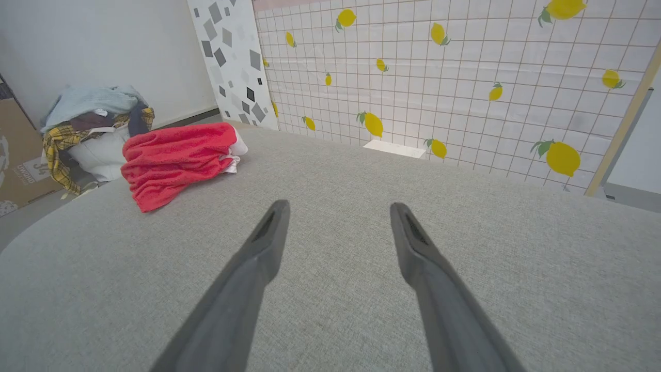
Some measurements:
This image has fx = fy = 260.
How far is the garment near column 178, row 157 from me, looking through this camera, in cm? 34.4 cm
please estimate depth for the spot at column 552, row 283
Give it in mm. 199 mm
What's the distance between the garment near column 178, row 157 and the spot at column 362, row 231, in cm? 26.5 cm
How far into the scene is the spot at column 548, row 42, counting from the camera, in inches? 22.8 in
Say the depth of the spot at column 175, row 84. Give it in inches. 69.1 in
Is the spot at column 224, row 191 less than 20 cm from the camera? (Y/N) N
